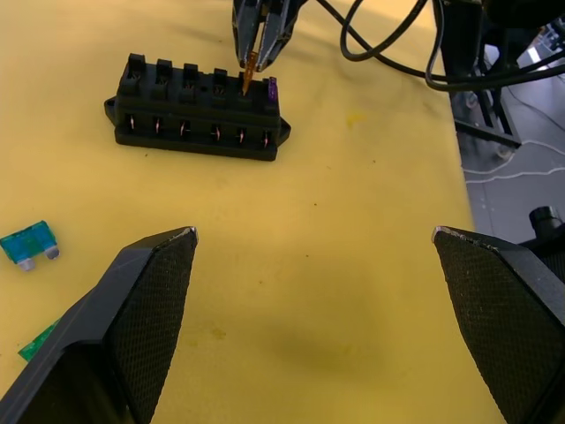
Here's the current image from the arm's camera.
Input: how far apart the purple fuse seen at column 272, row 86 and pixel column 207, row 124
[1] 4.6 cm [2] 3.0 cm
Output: 1
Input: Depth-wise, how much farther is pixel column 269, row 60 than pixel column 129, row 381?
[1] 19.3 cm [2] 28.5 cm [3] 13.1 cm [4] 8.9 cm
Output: 3
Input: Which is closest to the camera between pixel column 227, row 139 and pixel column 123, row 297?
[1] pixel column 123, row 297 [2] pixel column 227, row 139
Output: 1
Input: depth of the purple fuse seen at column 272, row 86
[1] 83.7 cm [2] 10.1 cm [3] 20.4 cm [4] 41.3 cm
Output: 3
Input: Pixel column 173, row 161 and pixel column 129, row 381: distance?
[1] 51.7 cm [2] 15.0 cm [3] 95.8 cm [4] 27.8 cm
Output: 2
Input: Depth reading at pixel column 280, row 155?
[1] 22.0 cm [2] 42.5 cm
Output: 1
